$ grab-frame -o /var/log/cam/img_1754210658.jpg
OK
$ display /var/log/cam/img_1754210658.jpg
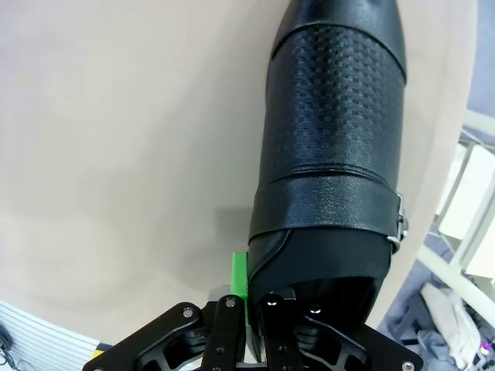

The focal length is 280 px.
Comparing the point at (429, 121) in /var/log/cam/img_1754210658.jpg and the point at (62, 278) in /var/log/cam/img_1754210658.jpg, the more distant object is the point at (62, 278) in /var/log/cam/img_1754210658.jpg.
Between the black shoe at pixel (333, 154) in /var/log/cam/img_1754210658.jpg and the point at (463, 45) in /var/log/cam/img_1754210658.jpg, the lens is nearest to the black shoe at pixel (333, 154) in /var/log/cam/img_1754210658.jpg.
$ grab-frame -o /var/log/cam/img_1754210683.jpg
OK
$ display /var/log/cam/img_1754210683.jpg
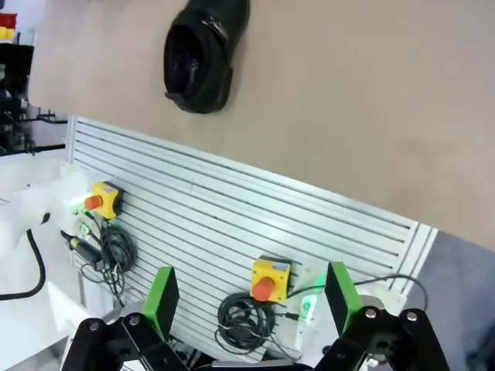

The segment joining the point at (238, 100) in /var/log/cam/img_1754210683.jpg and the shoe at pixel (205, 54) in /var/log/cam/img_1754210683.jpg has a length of 9.8 cm.
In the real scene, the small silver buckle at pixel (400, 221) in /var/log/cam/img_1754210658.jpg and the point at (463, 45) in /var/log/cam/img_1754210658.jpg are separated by 16.4 cm, point to point.
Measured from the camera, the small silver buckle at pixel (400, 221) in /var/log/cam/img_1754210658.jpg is 11.6 cm away.
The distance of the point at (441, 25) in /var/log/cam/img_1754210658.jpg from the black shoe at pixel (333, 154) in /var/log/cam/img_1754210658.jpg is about 15.7 cm.
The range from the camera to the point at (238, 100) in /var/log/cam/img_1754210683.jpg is 41.8 cm.
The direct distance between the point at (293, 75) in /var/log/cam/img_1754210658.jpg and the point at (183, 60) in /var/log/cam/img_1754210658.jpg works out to 7.9 cm.
